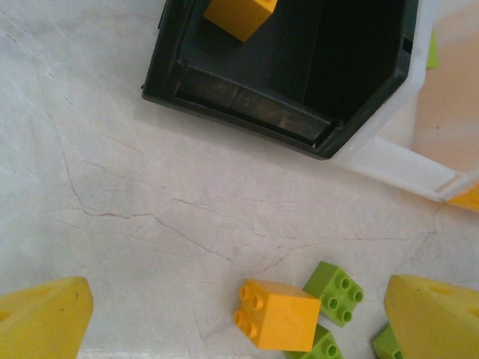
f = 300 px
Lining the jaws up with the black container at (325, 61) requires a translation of 0.062 meters right and 0.057 meters up.
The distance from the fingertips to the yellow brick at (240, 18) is 0.156 meters.
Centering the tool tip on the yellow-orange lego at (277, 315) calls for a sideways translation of 0.024 meters right.
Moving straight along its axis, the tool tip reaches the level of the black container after 0.151 meters.
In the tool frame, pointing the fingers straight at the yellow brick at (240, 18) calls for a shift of 0.003 meters right and 0.083 meters up.
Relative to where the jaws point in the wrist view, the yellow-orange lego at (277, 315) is 0.073 meters down.
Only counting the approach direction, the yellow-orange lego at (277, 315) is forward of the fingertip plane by 0.050 meters.
